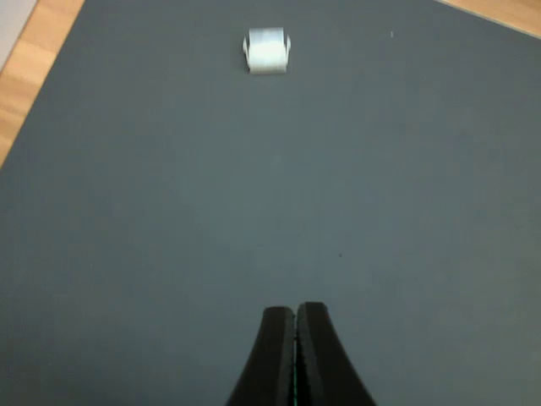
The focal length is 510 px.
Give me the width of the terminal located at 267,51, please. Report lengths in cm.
I'd say 3.0 cm.
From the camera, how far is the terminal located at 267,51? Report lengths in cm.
Looks like 33.4 cm.
